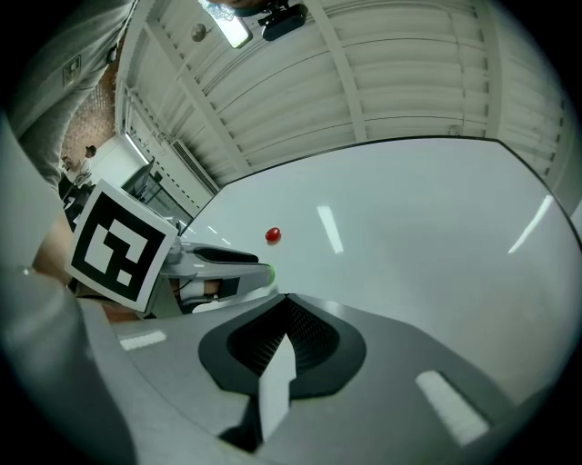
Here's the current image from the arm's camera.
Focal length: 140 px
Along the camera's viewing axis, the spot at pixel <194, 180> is 233.7 centimeters out.
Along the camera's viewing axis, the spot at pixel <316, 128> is 131.4 centimeters out.
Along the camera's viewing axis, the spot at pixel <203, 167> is 249.2 centimeters out.
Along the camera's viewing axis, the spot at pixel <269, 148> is 171.7 centimeters out.
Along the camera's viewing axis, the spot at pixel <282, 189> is 37.1 centimeters out.
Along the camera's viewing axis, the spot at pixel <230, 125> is 158.2 centimeters out.
